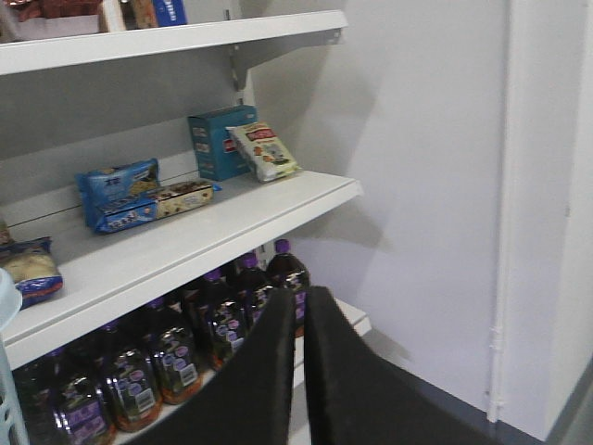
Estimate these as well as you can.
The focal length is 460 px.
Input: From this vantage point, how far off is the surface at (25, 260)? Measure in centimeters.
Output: 63.6
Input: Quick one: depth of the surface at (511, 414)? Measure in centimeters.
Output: 105.1
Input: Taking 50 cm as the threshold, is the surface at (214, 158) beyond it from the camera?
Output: yes
